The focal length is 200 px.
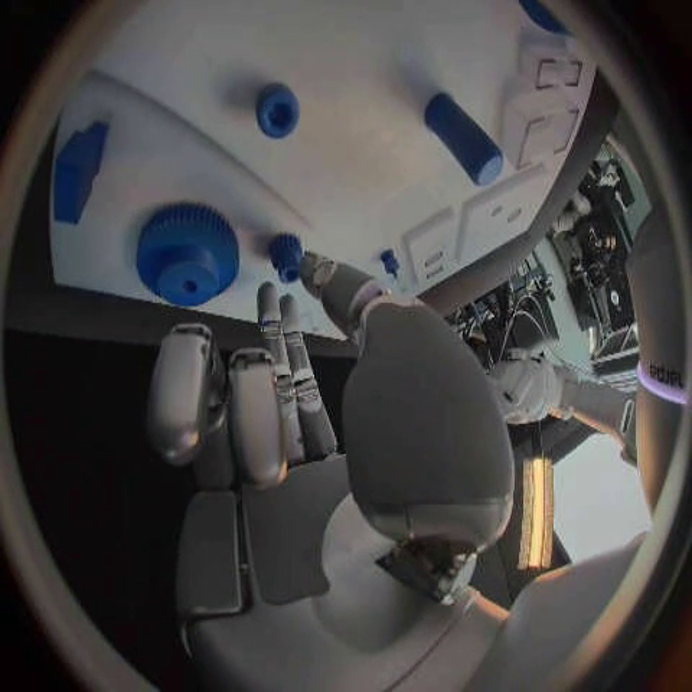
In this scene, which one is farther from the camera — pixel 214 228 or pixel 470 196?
pixel 470 196

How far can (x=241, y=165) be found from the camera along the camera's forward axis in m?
0.067

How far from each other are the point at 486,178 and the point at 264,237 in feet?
0.405

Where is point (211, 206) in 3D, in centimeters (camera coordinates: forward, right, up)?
(7.8, -6.7, 5.8)

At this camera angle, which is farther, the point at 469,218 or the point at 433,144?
the point at 469,218

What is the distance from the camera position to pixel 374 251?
0.172 metres

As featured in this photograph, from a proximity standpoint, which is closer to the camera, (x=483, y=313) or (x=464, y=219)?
(x=464, y=219)

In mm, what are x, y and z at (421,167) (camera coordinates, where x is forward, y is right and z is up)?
(97, 51, 89)

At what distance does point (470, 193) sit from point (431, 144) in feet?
0.290

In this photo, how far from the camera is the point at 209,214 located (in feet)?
0.254

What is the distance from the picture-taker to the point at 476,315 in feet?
3.795

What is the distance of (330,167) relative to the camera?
8.4cm

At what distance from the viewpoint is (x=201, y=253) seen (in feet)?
0.259

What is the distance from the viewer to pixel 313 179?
0.088 metres

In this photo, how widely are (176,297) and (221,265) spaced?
0.106ft

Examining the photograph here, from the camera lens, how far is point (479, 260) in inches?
10.94

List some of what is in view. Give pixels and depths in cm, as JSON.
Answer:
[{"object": "blue gear", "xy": [188, 255], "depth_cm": 7.4}]

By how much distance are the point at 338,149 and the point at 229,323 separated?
0.177 metres
